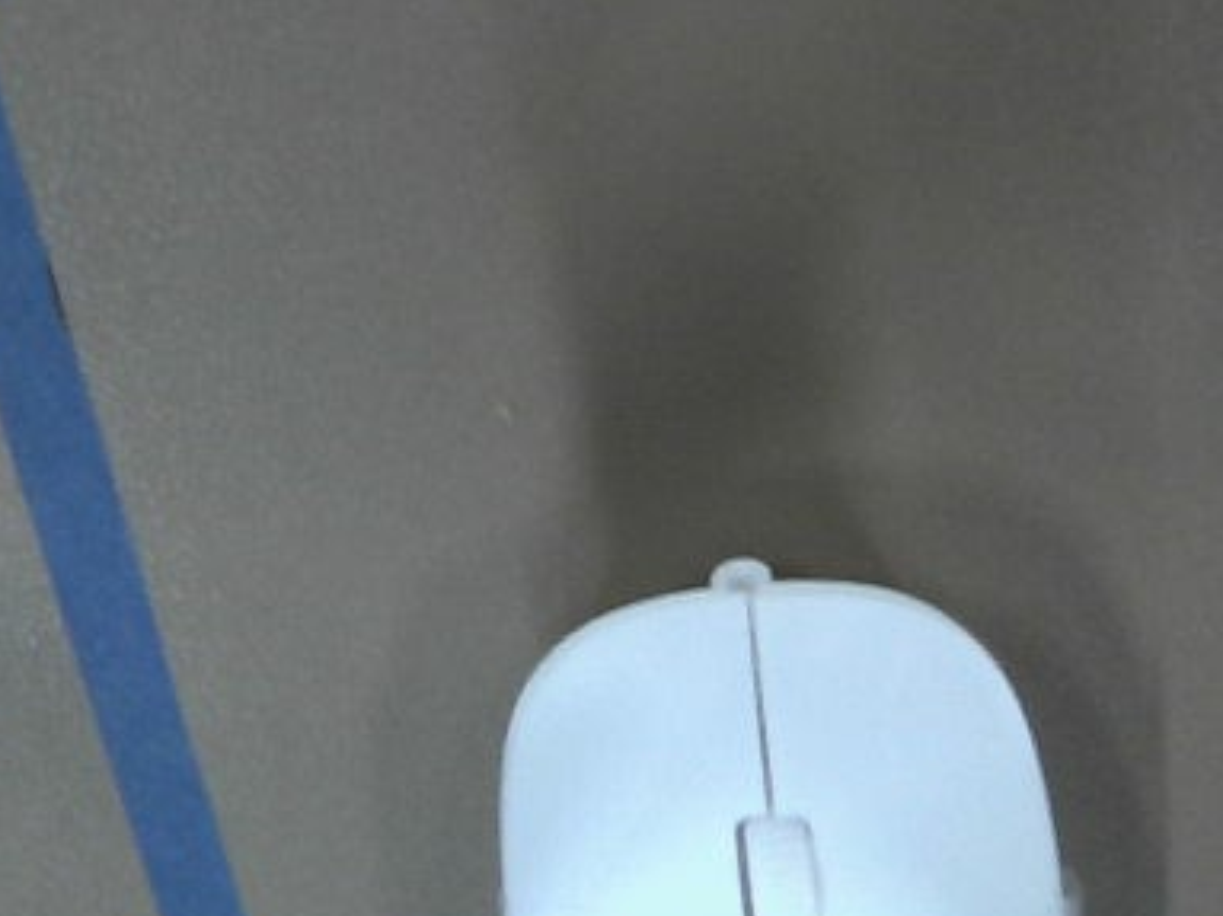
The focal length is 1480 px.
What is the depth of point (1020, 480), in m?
0.159
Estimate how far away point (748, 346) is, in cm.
15.3
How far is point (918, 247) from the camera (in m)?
0.148
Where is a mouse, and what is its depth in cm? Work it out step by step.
Position in the image: (774, 793)
Endpoints: (502, 786), (1045, 786)
Apparent size = 1045 - 502 = 543 px
Real size ≈ 5.1 cm
Depth = focal length × real size / apparent size = 1480 × 5.1 / 543 = 13.9 cm
